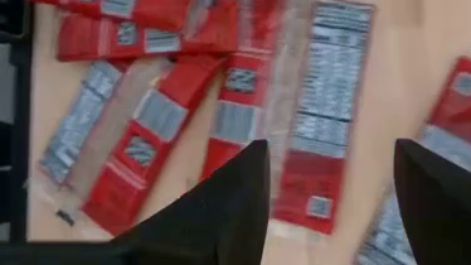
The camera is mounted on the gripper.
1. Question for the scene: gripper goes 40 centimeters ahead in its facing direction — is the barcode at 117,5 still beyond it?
No.
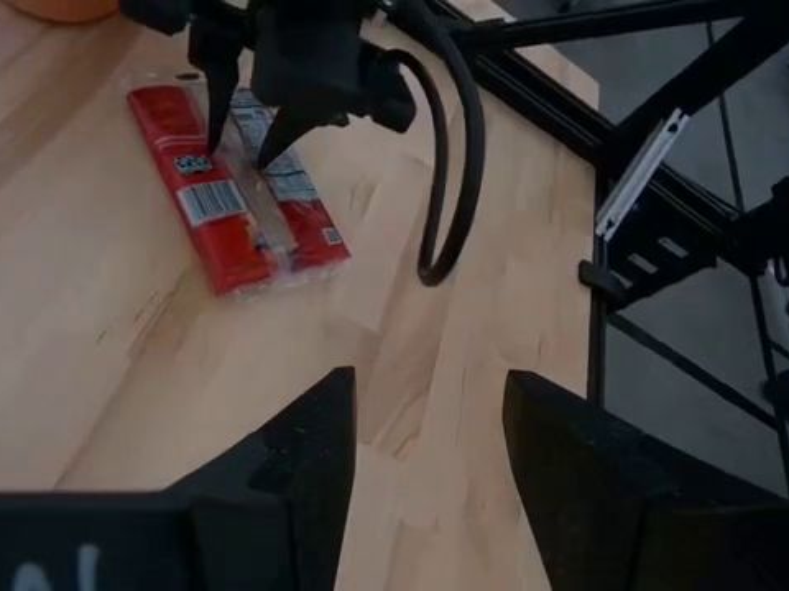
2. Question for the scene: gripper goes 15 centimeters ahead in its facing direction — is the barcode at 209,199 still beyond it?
Yes.
